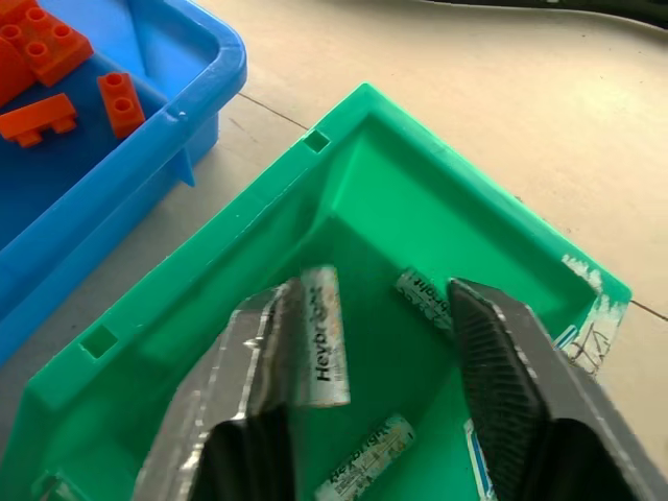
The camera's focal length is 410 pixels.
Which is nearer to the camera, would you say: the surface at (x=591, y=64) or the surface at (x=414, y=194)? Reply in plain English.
Depth-wise, of the surface at (x=591, y=64) and the surface at (x=414, y=194), the nearer is the surface at (x=414, y=194).

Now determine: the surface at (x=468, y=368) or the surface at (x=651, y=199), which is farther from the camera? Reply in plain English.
Between the surface at (x=468, y=368) and the surface at (x=651, y=199), the one lying at greater depth is the surface at (x=651, y=199).

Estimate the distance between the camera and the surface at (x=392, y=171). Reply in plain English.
The picture puts the surface at (x=392, y=171) at a depth of 16.0 centimetres.

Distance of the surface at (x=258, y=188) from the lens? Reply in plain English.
The camera is separated from the surface at (x=258, y=188) by 12.9 centimetres.

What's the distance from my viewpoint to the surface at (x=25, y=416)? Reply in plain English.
The range from the camera to the surface at (x=25, y=416) is 10.2 centimetres.

